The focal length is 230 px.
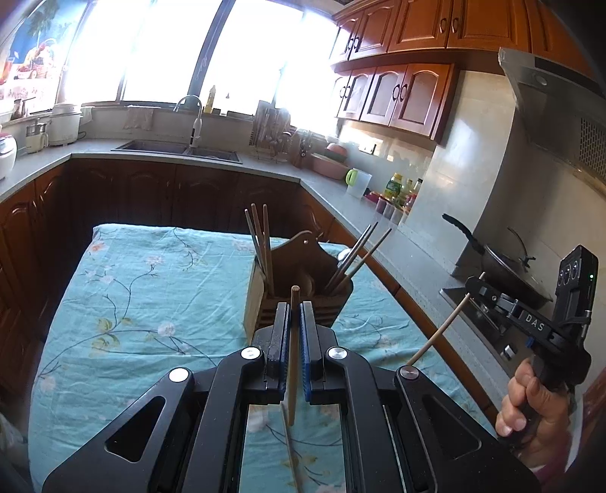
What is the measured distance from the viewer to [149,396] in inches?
2.05

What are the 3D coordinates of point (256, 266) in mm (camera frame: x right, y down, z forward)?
(-49, 25, 326)

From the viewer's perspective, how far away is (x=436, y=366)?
400 mm

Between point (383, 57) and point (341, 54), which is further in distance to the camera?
point (341, 54)

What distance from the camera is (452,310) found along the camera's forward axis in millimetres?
520

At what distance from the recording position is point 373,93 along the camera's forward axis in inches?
43.85

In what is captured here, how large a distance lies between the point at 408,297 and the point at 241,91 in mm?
1819

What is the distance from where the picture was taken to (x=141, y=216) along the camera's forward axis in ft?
3.724

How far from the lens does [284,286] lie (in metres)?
0.340

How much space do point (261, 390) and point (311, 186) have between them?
4.040ft

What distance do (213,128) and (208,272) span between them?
1386 mm

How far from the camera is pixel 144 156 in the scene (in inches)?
38.33

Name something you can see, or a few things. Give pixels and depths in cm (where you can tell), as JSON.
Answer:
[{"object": "sink", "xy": [178, 150]}, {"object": "pan", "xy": [504, 262]}, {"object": "teal floral cloth", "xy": [152, 288], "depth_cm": 37.9}, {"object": "jug", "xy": [358, 182], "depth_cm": 131.2}, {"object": "wooden chopstick", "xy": [294, 353]}, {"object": "wooden utensil holder", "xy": [299, 292]}]

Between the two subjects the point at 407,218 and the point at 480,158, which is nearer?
the point at 480,158

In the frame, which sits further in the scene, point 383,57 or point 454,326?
point 383,57

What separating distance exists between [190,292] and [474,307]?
0.786m

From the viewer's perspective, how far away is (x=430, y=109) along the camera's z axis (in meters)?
0.767

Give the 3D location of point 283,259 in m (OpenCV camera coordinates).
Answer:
(-0.012, 0.016, 0.345)
